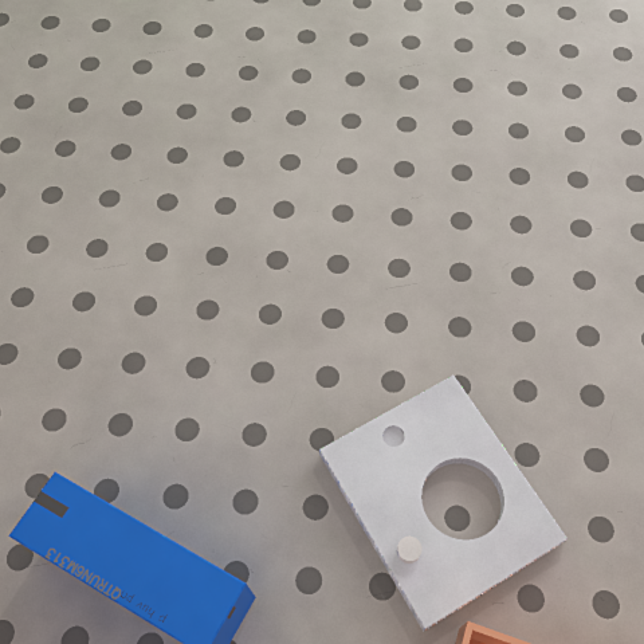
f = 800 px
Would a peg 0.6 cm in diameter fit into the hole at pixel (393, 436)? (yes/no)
Yes
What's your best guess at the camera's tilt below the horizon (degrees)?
About 63°
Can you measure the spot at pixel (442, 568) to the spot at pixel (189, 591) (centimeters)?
About 12.8 cm
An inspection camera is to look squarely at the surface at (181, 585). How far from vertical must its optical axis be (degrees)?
About 0°
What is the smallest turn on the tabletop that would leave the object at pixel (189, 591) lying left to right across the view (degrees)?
About 29°
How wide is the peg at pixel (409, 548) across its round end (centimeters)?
About 1.2 cm
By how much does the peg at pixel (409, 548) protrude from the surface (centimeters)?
About 0.7 cm
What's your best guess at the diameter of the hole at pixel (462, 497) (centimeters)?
About 4.4 cm
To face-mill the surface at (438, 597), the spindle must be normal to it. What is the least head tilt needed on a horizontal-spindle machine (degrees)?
About 90°
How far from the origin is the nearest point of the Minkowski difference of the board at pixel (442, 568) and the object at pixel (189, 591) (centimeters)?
About 6.6 cm
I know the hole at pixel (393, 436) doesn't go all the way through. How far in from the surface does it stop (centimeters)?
About 0.3 cm
